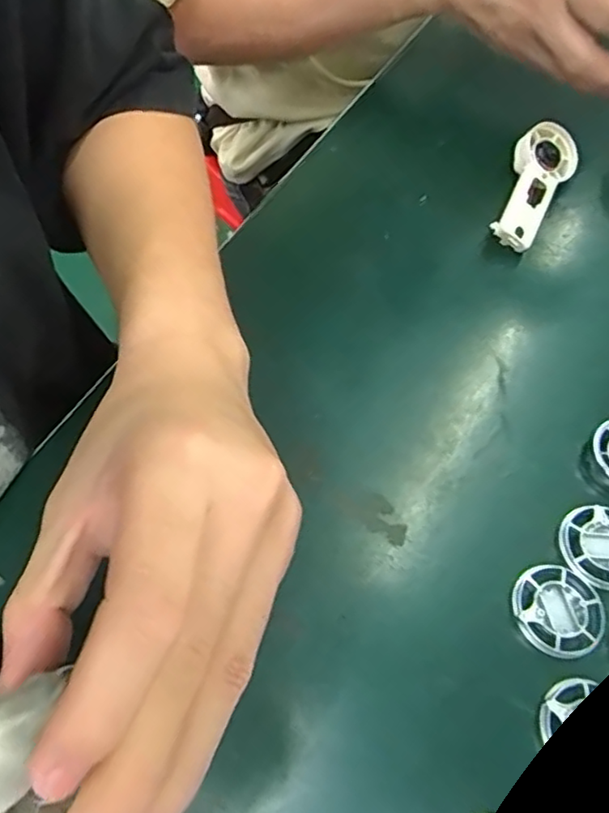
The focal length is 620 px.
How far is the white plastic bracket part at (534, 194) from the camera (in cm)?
39.8
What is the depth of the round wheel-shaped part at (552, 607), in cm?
28.0
